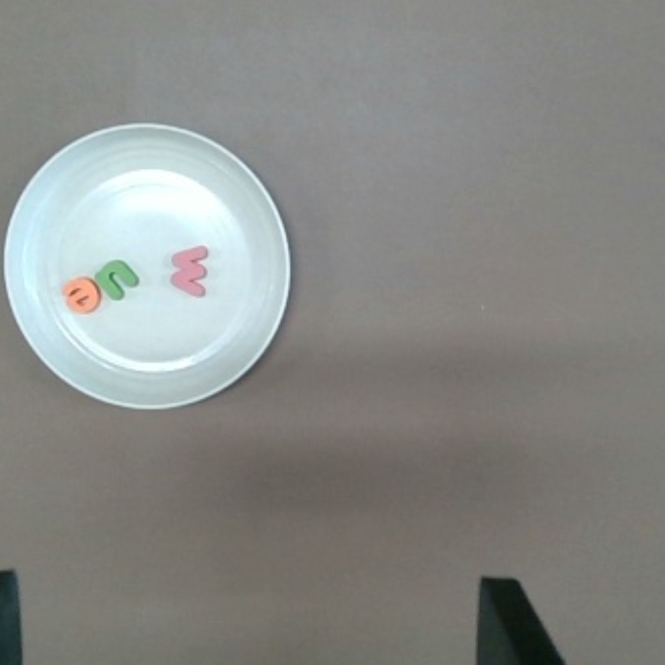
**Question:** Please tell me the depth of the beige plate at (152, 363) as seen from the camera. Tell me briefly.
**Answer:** Estimated at 22.5 in.

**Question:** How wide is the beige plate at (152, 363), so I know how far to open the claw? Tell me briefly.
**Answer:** Somewhere near 7.9 in.

